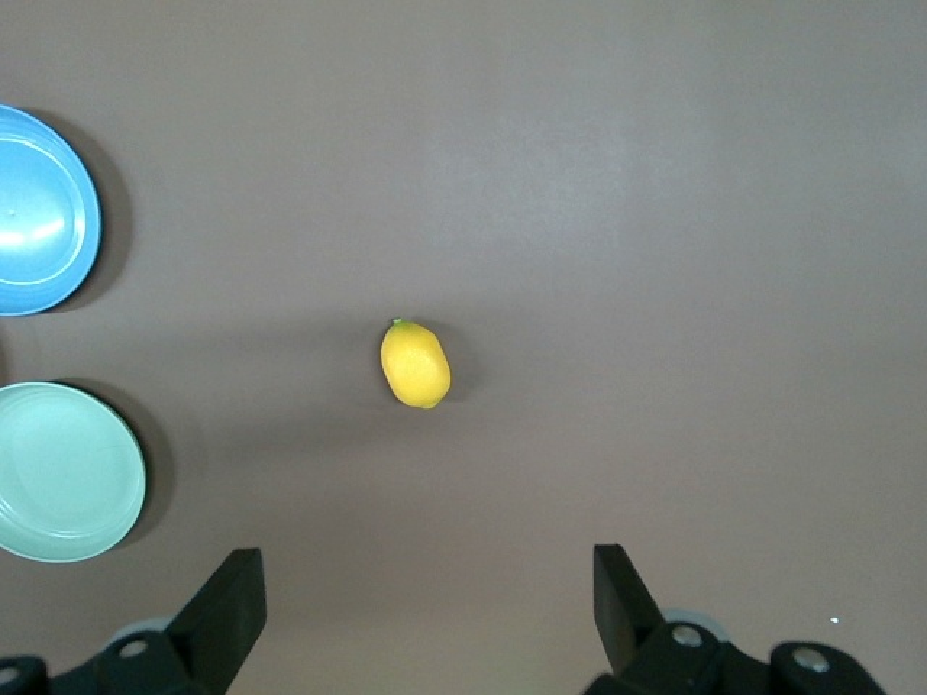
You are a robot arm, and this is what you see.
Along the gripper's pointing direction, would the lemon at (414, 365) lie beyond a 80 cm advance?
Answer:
no
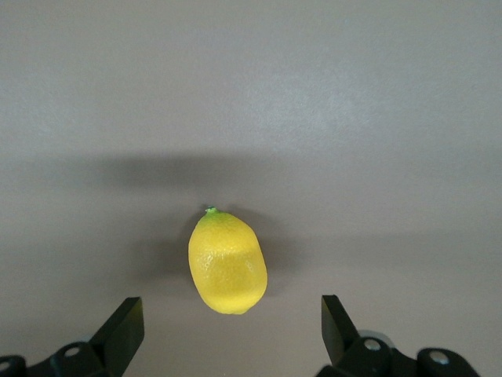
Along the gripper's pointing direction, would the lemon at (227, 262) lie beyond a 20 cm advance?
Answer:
no
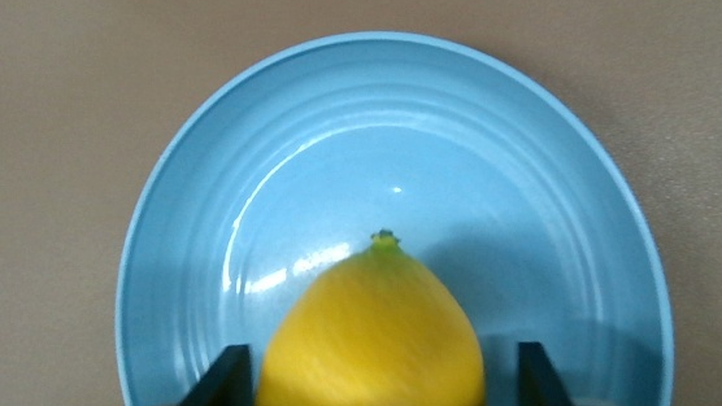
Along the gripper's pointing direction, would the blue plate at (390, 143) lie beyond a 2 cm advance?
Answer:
yes
